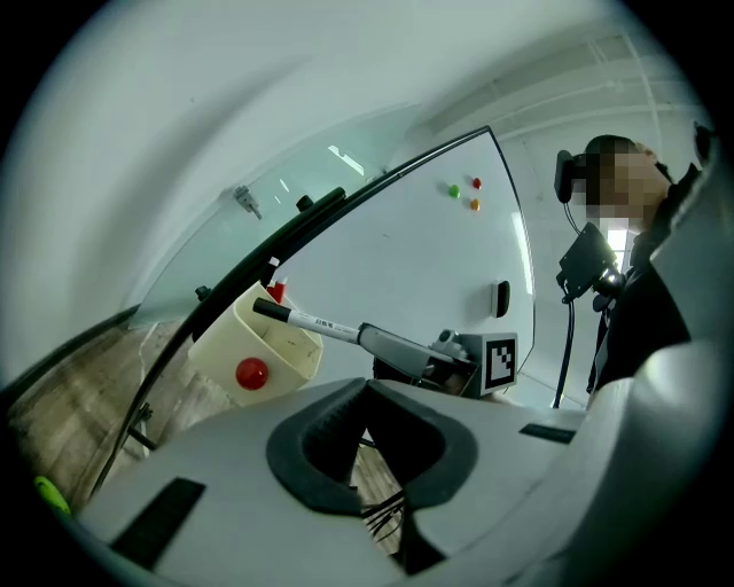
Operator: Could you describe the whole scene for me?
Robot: A wide, distorted camera view looks past dark gripper jaws toward a whiteboard with a few colourful round magnets and a black eraser-like object on it. In the middle, another gripper with a black-and-white square tag holds a marker by a cream container. A person in dark clothing with a headset stands at the right, and wood-look flooring shows at the lower left.
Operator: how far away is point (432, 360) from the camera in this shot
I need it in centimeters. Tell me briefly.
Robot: Depth: 16 cm.
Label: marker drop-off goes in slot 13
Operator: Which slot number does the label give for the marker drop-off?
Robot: Slot 13
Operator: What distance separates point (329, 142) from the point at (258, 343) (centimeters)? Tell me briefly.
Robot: That's roughly 113 cm.
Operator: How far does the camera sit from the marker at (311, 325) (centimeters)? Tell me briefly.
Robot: Looks like 17 cm.
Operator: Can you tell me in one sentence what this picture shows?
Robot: A fisheye view from a gripper shows a marker held by another gripper near a cream container, with a whiteboard and a person wearing a headset nearby.
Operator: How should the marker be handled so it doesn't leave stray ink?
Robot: Keep its cap on and grip the barrel.
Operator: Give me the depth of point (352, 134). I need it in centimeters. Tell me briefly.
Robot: 86 cm from the camera.
